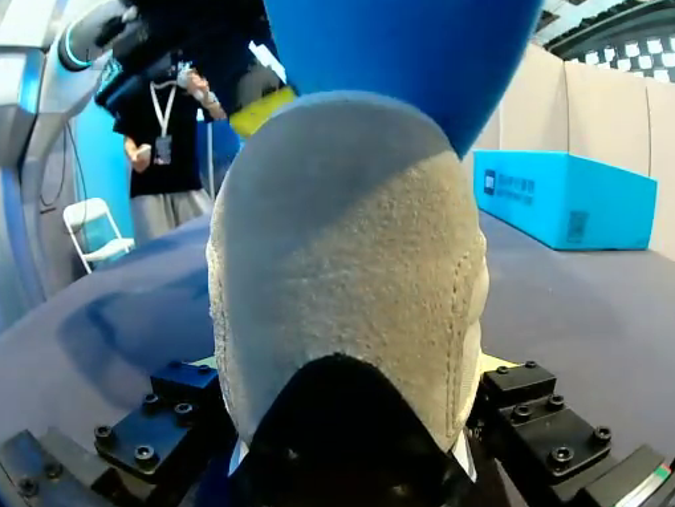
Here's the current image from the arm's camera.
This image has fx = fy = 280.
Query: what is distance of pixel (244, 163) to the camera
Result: 2.5 inches.
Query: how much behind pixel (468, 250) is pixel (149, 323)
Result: 4.7 inches.
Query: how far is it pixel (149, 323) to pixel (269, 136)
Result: 7.9 inches.
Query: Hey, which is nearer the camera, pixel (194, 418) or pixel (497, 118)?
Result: Pixel (194, 418).
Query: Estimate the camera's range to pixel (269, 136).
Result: 2.3 inches.
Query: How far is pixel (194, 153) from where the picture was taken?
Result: 43.4 inches.
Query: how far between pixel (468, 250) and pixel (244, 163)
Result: 2.3 inches.
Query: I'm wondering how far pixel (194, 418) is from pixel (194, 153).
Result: 51.7 inches.
